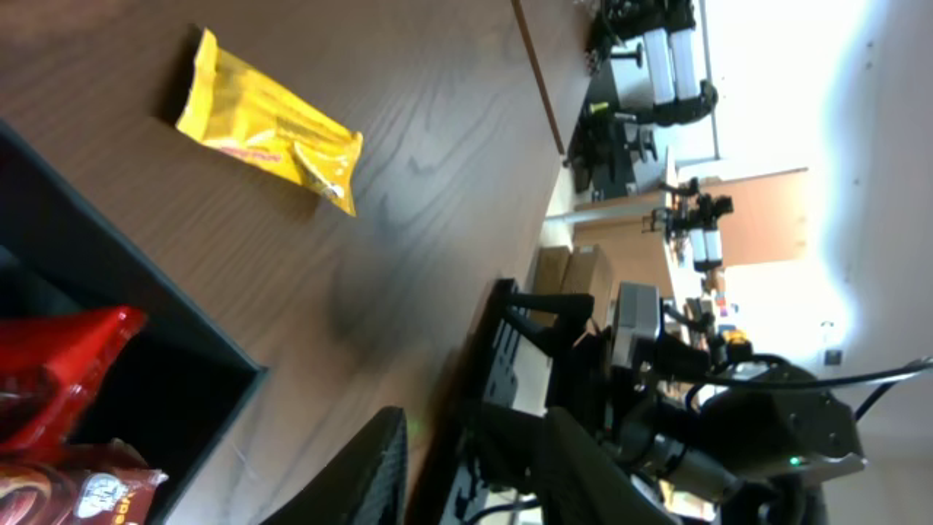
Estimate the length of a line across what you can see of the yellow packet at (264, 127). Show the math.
True size ≈ 10.8 cm
Endpoints: (194, 80), (351, 187)
Size in the image = √((351 − 194)² + (187 − 80)²) = 190 px
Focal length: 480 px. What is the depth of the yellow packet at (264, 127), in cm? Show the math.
Depth = focal length × true size ÷ size in the image = 480 × 10.8 ÷ 190 = 27.3 cm
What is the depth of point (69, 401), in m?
0.15
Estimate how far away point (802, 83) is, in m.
3.05
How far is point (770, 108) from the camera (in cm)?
318.4
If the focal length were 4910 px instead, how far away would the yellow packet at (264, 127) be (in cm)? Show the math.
Depth = focal length × true size ÷ size in the image = 4910 × 10.8 ÷ 190 = 279.1 cm
